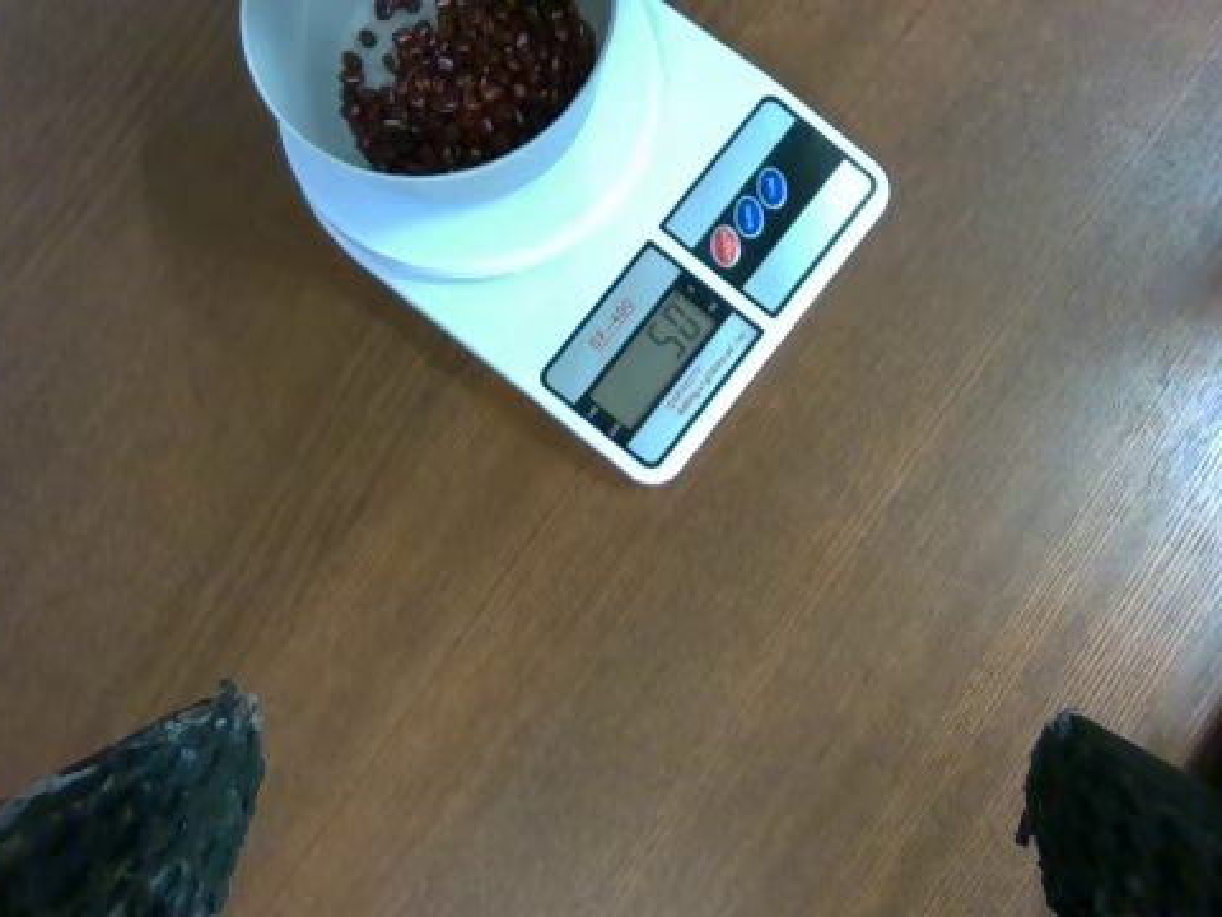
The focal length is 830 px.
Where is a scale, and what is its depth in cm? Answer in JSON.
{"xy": [625, 281], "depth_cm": 31.1}
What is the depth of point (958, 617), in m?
0.31
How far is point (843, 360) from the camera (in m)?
0.33
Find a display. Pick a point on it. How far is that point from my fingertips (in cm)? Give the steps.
Where the fingertips would meet: at (649, 753), depth: about 9.5 cm
Display: at (670, 340), depth: about 31.2 cm
Forward = object depth - fingertip depth = 31.2 - 9.5 = 21.7 cm
Right of the fingertips: about 0.6 cm
Down from the fingertips: about -7.9 cm
Distance = sqrt(forward^2 + right^2 + down^2) = sqrt(21.7^2 + 0.6^2 + (-7.9)^2) = 23.1 cm
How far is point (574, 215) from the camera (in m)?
0.30
